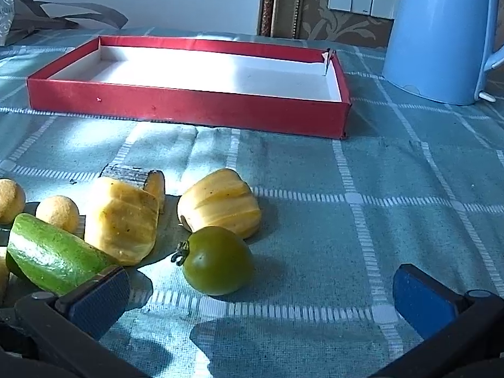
<question>Let me check the distance from the shallow red tray seen at (184, 106) to the blue kettle seen at (451, 22). Report lengths in centimeters. Digits only.</question>
<answer>36.4</answer>
<question>Please work out how wide the green tomato is. Report lengths in centimeters. Digits only.</question>
<answer>3.5</answer>
<question>Give me the range from the camera to the blue kettle. Report lengths in centimeters. Digits only.</question>
<answer>46.8</answer>
<question>As seen in the photo, which lies farther from the camera: the green tomato or the shallow red tray?</question>
<answer>shallow red tray</answer>
